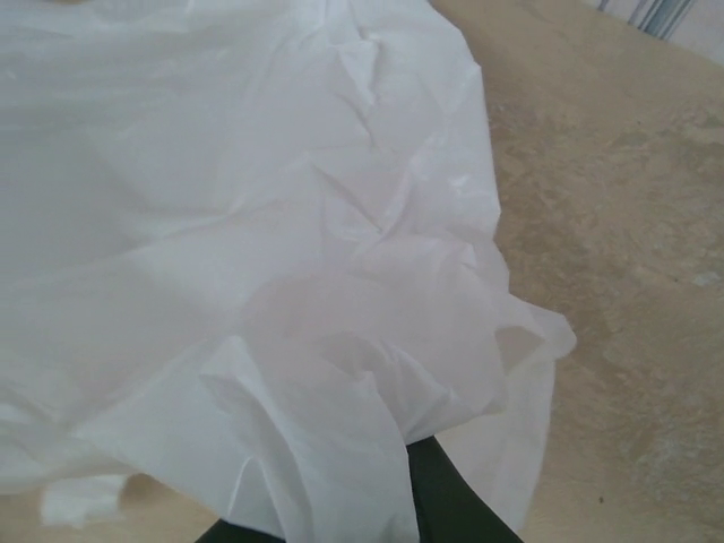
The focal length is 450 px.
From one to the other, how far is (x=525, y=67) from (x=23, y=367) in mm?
356

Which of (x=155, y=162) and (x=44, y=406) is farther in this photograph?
(x=155, y=162)

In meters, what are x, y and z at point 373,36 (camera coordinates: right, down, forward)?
(0.010, -0.152, 0.290)

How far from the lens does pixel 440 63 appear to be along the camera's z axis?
0.273 m

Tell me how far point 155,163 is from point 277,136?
79 mm

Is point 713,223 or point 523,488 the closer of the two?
point 523,488

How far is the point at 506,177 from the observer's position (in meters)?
0.275

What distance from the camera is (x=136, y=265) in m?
0.250

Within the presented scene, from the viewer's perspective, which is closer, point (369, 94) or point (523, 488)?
point (523, 488)

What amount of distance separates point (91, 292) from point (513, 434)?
23.6 centimetres

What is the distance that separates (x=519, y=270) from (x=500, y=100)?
12.6 cm

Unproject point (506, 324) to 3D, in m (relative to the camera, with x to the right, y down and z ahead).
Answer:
(0.077, 0.029, 0.234)

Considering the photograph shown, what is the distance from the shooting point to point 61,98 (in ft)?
0.978

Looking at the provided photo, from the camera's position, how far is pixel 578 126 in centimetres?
28.9

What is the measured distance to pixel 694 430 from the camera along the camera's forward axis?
21.3 centimetres

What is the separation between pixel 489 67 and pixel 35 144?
30.9 centimetres

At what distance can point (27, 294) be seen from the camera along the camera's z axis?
0.800 ft

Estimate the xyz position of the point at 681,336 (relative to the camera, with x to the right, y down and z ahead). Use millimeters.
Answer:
(169, 36, 231)

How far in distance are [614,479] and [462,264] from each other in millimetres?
124

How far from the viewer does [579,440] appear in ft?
0.700

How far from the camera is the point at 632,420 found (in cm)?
21.6
